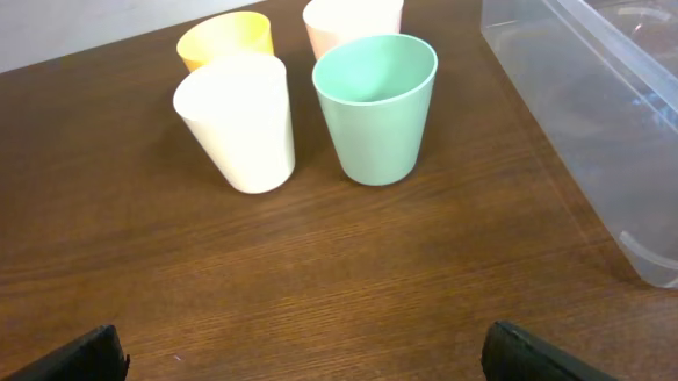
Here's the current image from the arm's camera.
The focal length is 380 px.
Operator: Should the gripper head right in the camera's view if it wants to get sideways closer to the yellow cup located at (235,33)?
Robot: No.
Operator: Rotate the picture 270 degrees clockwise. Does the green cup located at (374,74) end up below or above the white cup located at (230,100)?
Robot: Above.
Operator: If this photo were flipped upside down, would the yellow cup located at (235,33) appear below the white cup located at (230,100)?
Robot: Yes.
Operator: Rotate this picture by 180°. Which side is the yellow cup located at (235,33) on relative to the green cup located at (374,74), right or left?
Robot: Right.
